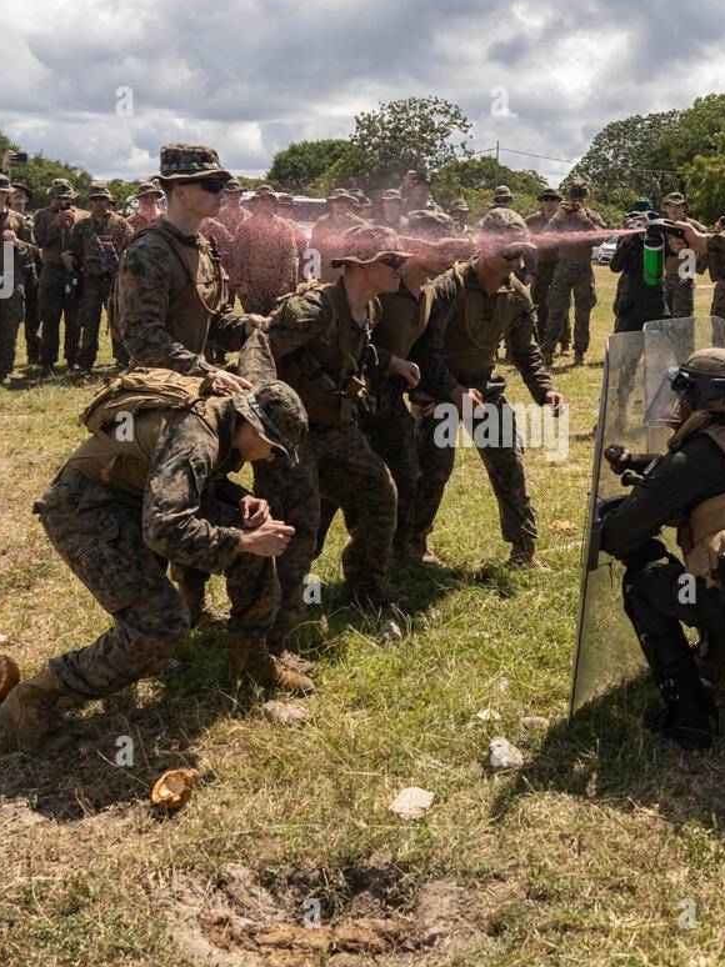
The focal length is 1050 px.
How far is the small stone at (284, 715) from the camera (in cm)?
466.8
